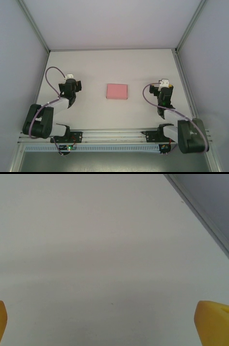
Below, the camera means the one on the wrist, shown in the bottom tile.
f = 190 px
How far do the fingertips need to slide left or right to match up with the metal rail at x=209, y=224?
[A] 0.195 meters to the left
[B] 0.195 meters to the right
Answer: [B]
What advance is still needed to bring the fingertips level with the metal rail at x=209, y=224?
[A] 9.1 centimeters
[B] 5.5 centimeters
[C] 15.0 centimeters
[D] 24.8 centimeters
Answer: [D]
